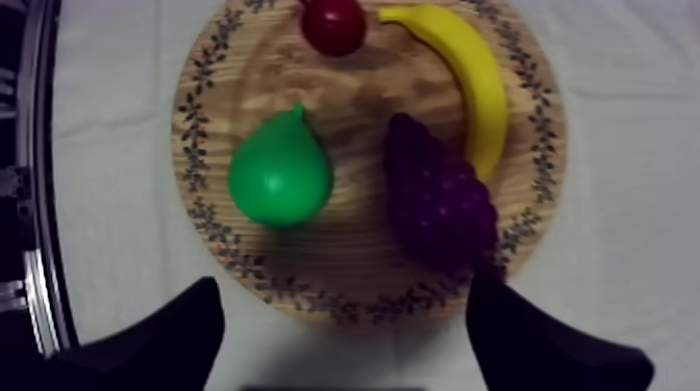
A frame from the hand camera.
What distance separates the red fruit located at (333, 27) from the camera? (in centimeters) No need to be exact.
26 cm
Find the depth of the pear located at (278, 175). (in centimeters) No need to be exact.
23 cm
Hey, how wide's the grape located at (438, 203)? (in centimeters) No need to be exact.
6 cm
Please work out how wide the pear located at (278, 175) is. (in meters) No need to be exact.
0.06 m
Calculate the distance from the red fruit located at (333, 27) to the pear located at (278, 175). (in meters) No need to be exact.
0.11 m
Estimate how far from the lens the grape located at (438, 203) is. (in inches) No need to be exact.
10 in
